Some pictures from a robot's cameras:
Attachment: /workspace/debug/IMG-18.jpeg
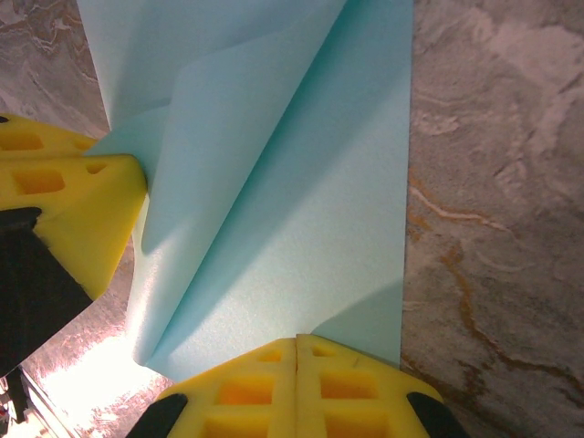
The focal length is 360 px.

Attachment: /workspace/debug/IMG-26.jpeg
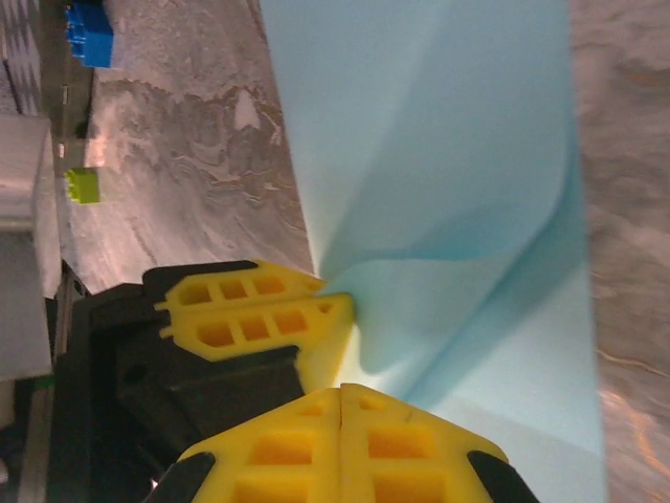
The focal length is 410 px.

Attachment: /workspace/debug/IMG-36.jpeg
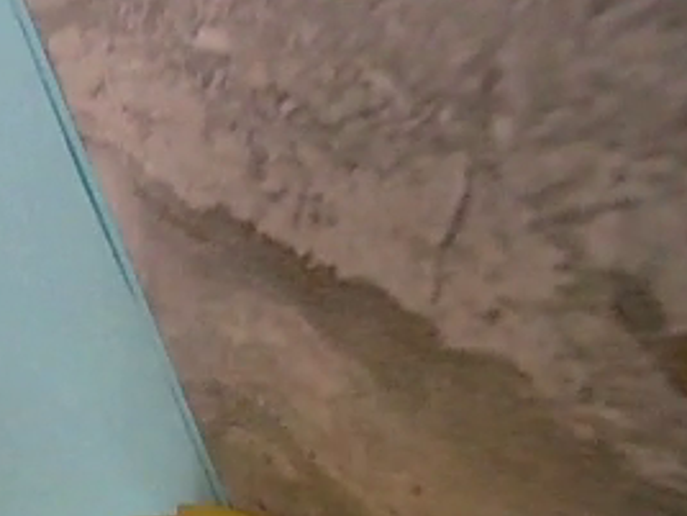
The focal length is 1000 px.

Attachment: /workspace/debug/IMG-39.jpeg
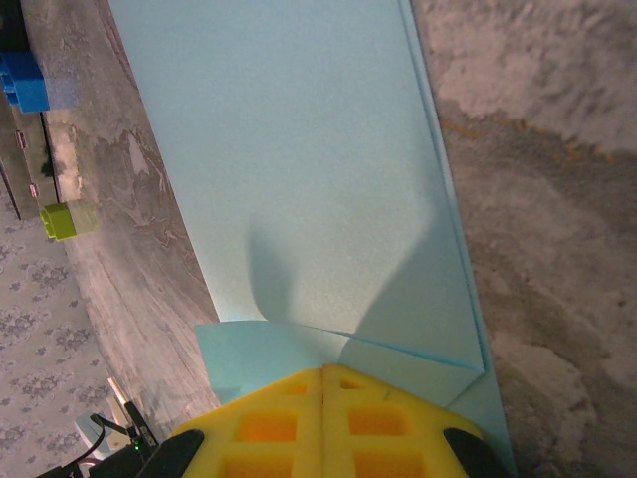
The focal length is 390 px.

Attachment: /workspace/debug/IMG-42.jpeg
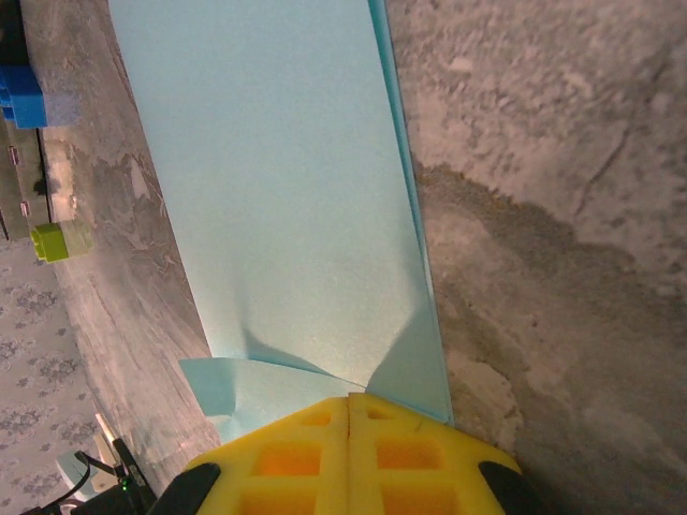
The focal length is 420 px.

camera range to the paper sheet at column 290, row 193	0.092 m
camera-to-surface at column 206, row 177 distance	0.123 m
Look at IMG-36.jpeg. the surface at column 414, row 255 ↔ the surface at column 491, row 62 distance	0.015 m
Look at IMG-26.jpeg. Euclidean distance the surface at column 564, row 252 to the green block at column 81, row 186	0.454 m
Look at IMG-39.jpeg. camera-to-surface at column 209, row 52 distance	0.095 m
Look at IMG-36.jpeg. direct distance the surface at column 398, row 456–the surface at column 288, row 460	0.012 m
